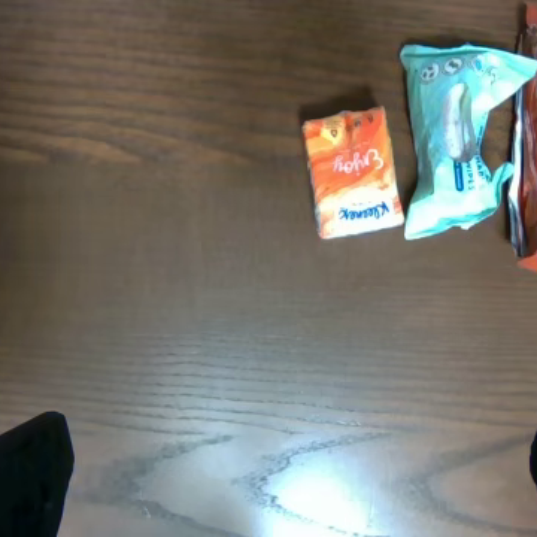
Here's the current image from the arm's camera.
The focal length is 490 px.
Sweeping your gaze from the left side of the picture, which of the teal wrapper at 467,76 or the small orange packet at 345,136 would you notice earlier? The small orange packet
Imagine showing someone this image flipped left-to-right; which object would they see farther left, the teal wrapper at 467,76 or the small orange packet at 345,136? The teal wrapper
